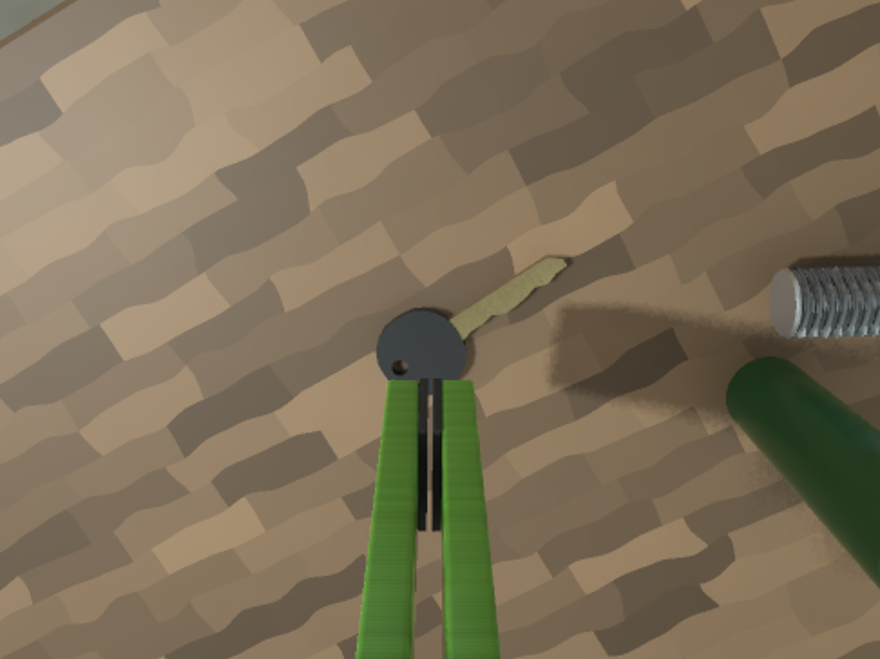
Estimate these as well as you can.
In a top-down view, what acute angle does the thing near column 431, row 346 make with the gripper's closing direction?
about 35°
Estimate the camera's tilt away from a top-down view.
about 17°
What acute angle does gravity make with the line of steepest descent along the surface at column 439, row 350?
about 90°
